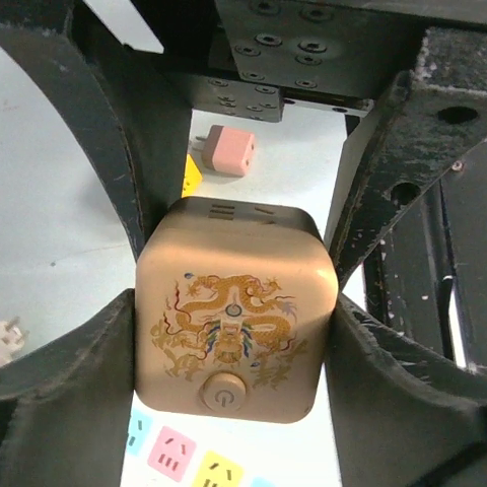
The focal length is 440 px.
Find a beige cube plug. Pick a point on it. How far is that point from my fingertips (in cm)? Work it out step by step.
Where the fingertips would meet: pixel (234, 296), depth ≈ 14.9 cm
Beige cube plug: pixel (236, 279), depth ≈ 11.9 cm
Ahead = object depth - fingertip depth = 11.9 - 14.9 = -3.0 cm
Right of the fingertips ≈ 0.1 cm
Down from the fingertips ≈ -0.8 cm
Straight-line distance = sqrt(ahead^2 + right^2 + down^2) = sqrt((-3.0)^2 + 0.1^2 + (-0.8)^2) = 3.1 cm
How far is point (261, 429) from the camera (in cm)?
37.5
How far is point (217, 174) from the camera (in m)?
0.453
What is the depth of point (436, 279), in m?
0.385
